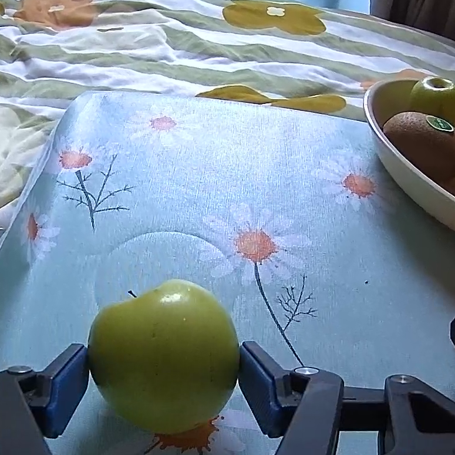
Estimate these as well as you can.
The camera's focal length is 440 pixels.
Looking at the picture, what's the actual width of the green apple @ <162, 349>, in centimetres? 4.8 cm
Where along the depth axis is the green apple @ <162, 349>, counting from the camera, in centimetres? 12.9 cm
